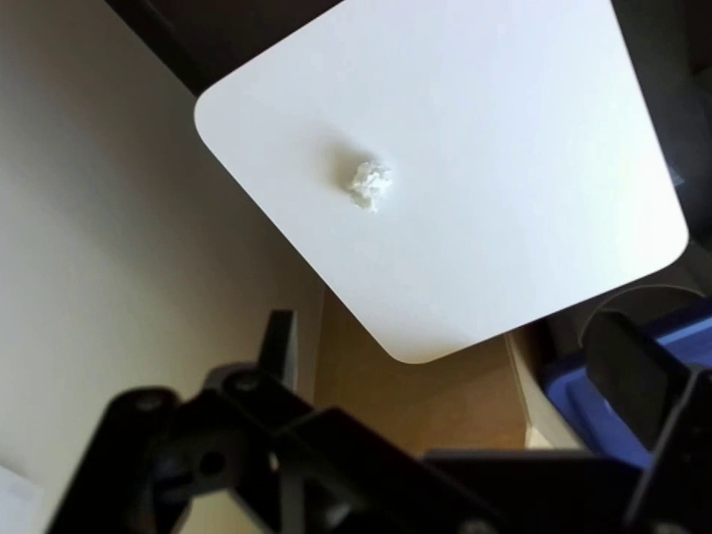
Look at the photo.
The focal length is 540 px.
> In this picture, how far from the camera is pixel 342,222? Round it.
approximately 22in
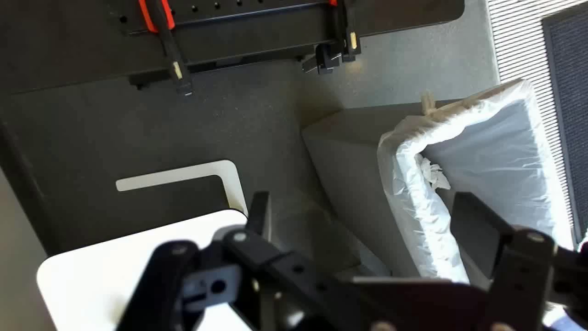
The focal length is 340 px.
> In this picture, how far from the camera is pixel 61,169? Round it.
approximately 43in
